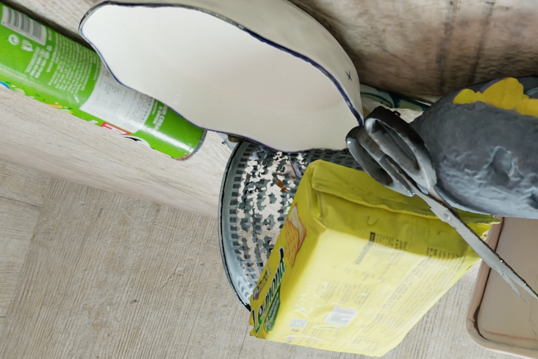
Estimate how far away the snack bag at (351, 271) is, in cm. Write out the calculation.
Edges: (300, 181), (479, 259)
Physical size ~ 17.8 cm
Size in pixels = sqrt((479 - 300)**2 + (259 - 181)**2) = 195 px
Focal length ~ 550 px
Depth = focal length * physical size / size in pixels = 550 * 17.8 / 195 = 50.2 cm
